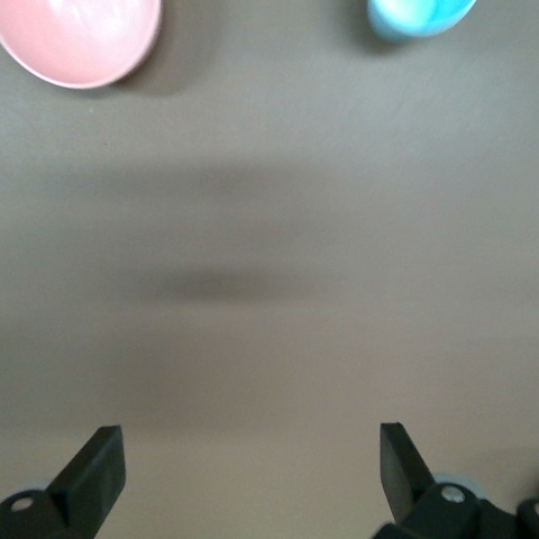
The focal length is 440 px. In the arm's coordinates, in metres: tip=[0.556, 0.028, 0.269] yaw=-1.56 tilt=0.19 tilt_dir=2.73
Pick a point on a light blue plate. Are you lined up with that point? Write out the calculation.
Light blue plate: pixel (395, 19)
Where the gripper would land: (290, 254)
Offset right in the image ≈ 0.080 m
Offset up in the image ≈ 0.189 m
Image right, in the arm's axes = (cos(yaw), sin(yaw)) = (cos(-1.56), sin(-1.56)) = (0.011, -1.000)
Image up, in the arm's axes = (-sin(yaw), cos(yaw)) = (1.000, 0.011)
Move = offset right × image right + offset up × image up = 0.080 × (0.011, -1.000) + 0.189 × (1.000, 0.011) = (0.190, -0.078) m
Goal = tip + move = (0.556, 0.028) + (0.190, -0.078) = (0.746, -0.050) m
Length of the move = √(0.190² + (-0.078)²) = 0.205 m
Lined up (within 0.02 m)? 0.205 ≥ 0.02, so no
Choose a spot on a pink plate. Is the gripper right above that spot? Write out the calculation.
Pink plate: pixel (79, 44)
Where the gripper would land: (290, 254)
Offset right in the image ≈ -0.182 m
Offset up in the image ≈ 0.187 m
Image right, in the arm's axes = (cos(yaw), sin(yaw)) = (cos(-1.56), sin(-1.56)) = (0.011, -1.000)
Image up, in the arm's axes = (-sin(yaw), cos(yaw)) = (1.000, 0.011)
Move = offset right × image right + offset up × image up = -0.182 × (0.011, -1.000) + 0.187 × (1.000, 0.011) = (0.185, 0.184) m
Goal = tip + move = (0.556, 0.028) + (0.185, 0.184) = (0.741, 0.212) m
Length of the move = √(0.185² + 0.184²) = 0.261 m
Lined up (within 0.02 m)? 0.261 ≥ 0.02, so no
